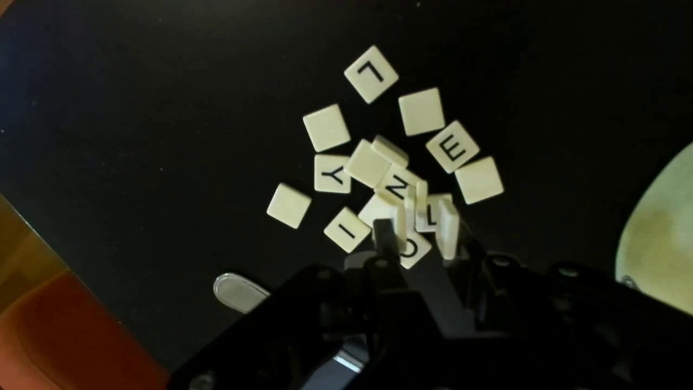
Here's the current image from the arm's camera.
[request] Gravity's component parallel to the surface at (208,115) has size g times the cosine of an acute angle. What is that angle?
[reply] about 90°
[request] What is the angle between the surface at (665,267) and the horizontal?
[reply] about 87°
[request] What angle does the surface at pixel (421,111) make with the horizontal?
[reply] about 0°
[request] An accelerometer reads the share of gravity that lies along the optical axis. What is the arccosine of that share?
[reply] about 20°
